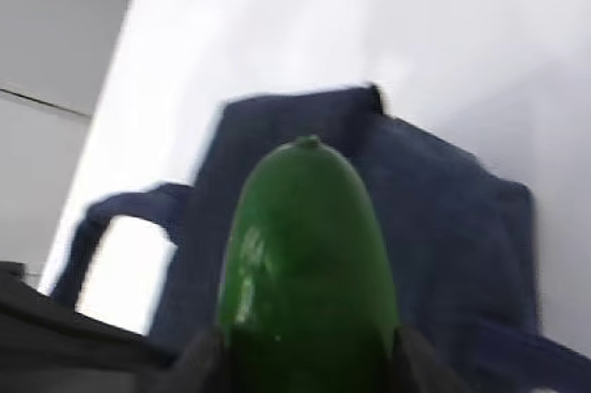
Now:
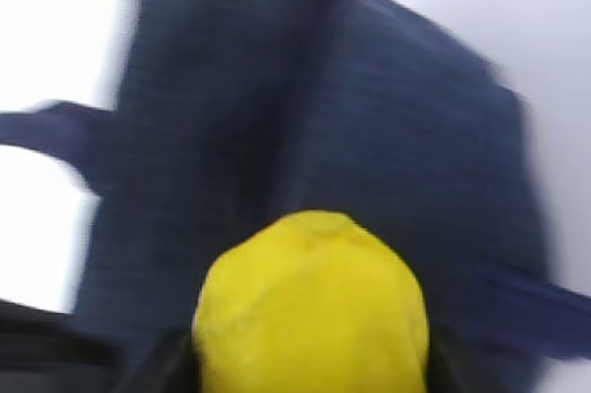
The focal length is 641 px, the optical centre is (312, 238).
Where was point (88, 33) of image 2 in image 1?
[180, 113]
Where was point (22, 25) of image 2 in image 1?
[125, 106]
